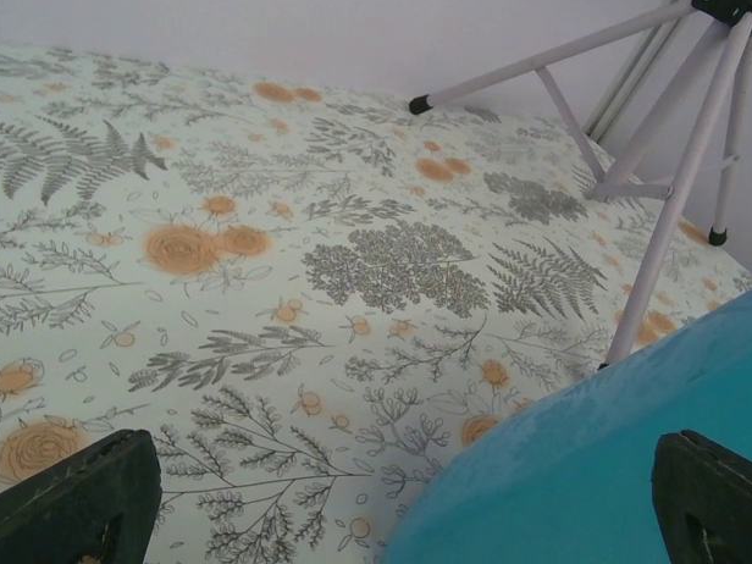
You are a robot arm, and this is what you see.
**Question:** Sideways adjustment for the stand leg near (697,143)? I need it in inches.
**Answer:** 8.2 inches right.

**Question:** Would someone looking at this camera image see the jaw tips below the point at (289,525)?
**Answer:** No.

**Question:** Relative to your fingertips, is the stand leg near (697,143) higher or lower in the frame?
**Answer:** Higher.

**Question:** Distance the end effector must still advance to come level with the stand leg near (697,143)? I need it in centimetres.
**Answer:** 30.6 centimetres.

